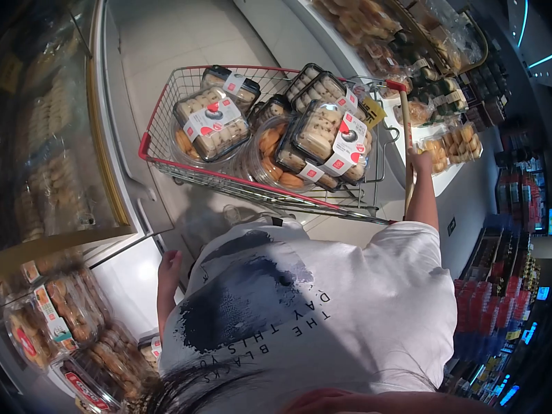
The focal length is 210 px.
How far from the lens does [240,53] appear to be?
1372 millimetres

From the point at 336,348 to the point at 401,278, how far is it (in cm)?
11.6

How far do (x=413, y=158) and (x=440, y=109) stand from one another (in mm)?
726

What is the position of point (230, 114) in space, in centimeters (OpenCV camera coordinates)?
(-12.0, -24.4, 51.3)

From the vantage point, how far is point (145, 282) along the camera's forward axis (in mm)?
548

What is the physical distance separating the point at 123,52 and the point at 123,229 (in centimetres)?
152.6

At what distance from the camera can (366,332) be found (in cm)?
16.8

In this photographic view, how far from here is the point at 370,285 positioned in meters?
0.214

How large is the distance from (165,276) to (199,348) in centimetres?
26.4

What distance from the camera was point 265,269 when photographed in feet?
0.842

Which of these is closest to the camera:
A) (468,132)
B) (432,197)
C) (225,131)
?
(432,197)

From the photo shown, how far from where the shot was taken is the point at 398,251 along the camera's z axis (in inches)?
10.53

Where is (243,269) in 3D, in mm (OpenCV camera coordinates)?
(-42, 82, 270)

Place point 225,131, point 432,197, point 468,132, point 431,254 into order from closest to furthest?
point 431,254, point 432,197, point 225,131, point 468,132

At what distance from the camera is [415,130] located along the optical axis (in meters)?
0.985

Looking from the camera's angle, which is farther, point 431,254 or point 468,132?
point 468,132

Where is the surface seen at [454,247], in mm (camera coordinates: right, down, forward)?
(2194, 509, 1881)

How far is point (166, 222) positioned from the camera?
109.6 centimetres

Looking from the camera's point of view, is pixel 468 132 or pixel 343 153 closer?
pixel 343 153

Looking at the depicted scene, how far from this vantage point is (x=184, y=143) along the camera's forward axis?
1.828 ft

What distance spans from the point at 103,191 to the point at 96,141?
0.185 metres

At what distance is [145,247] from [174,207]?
0.685 metres
